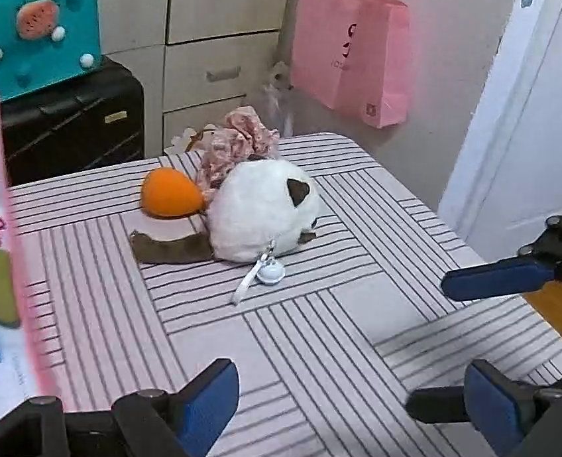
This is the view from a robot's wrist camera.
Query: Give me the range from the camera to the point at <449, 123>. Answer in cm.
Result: 91.3
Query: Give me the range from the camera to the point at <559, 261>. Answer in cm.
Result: 20.9
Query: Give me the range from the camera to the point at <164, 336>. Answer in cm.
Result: 31.5
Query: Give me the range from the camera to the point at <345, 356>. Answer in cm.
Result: 32.3
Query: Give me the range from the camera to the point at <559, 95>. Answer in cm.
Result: 94.1
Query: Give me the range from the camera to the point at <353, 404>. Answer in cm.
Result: 29.2
